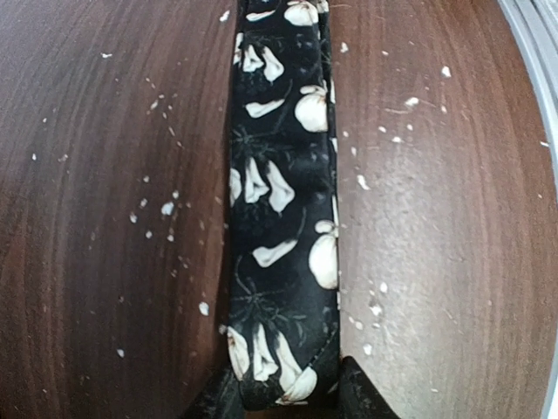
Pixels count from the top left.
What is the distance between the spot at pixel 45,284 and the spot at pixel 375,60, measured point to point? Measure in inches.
7.3
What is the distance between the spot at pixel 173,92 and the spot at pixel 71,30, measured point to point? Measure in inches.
4.5
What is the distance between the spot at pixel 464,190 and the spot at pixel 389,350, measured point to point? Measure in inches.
2.8
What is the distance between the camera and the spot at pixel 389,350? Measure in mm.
97
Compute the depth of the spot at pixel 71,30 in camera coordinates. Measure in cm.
13.0
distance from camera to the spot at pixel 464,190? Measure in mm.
108
